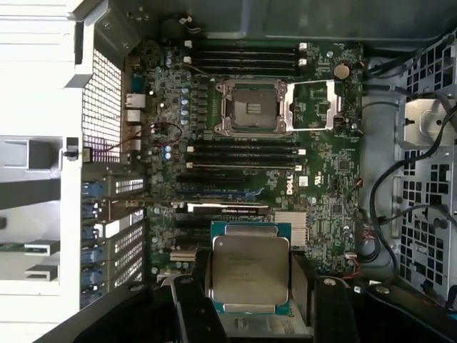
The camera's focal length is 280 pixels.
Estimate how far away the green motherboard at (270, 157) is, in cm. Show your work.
Real span ≈ 29.2 cm
Edge pixels: (141, 159), (358, 156)
Span in the image = √((358 - 141)² + (159 - 156)²) = 217 px
Distance = focal length × real span / span in the image = 280 × 29.2 / 217 = 37.7 cm
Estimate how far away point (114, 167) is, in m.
0.317
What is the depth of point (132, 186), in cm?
33.1
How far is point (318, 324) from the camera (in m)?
0.083
